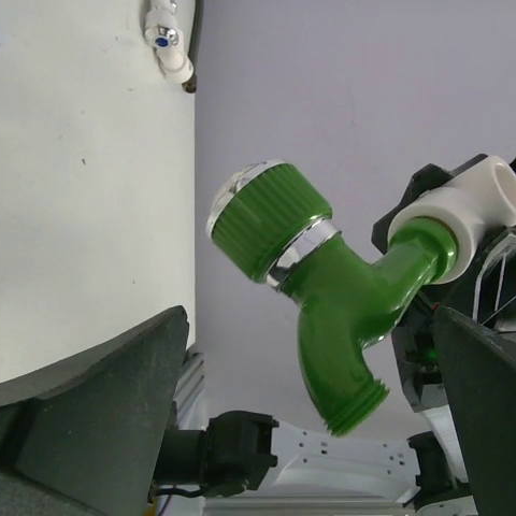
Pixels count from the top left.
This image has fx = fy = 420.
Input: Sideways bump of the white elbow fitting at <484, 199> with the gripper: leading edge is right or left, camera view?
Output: right
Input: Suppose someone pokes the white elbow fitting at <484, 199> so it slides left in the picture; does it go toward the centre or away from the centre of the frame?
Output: toward the centre
